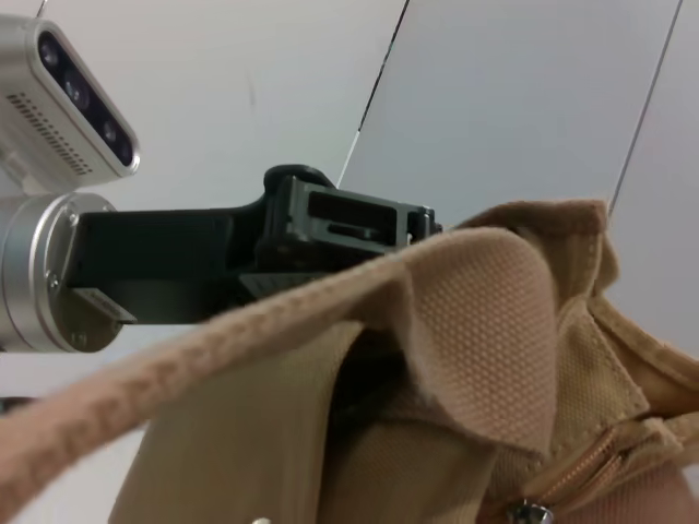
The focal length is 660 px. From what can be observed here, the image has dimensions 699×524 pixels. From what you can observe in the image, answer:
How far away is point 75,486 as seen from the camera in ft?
1.934

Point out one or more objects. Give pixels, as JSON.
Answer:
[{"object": "metal zipper", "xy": [573, 475]}]

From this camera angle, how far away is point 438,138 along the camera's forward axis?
2.618ft

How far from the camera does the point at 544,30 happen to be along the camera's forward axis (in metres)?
0.731

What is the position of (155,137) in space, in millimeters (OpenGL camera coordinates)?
(-230, 145, -759)

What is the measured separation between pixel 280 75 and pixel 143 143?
0.647ft

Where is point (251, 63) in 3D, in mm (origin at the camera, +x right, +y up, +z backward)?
(-129, 245, -813)

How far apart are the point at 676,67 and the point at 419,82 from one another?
328mm

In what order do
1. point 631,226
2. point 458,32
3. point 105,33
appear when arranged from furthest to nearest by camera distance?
1. point 458,32
2. point 105,33
3. point 631,226

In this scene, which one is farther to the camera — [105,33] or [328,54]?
[328,54]

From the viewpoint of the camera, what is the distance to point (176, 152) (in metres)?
0.777

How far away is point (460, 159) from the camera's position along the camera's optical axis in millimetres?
760

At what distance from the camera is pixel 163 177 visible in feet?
2.535

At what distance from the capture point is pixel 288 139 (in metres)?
0.863

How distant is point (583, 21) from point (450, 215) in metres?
0.243

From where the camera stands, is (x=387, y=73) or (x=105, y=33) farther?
(x=387, y=73)

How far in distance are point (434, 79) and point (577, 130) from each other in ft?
0.773

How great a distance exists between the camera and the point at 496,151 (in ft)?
2.379
